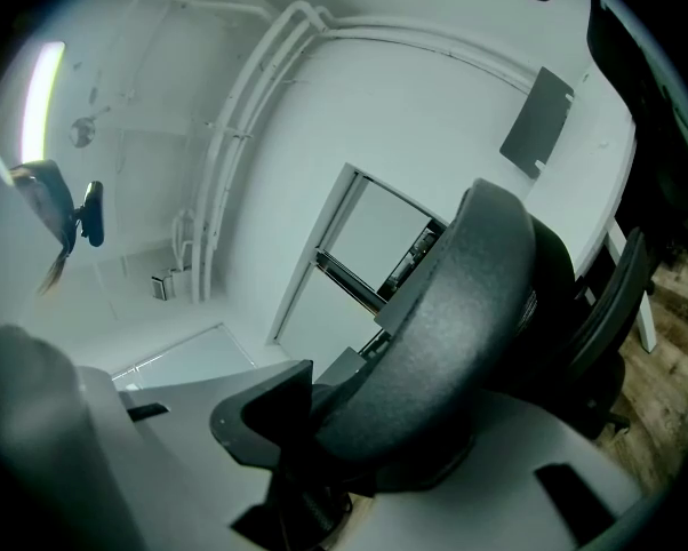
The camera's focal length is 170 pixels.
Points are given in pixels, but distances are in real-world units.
Q1. Can you estimate how far the point at (350, 294) is from the point at (306, 199)?
A1. 2.6 feet.

Q2. Tell me how far into the scene the point at (306, 199) sits, measured from the camera.
A2. 4.0 feet.

Q3. Quick one: the point at (350, 294) nearer the lens than the point at (400, 218)? (yes/no)
A3. No.

Q4. Can you tell how far the point at (384, 170) is from the camera?
A4. 3.0 feet.

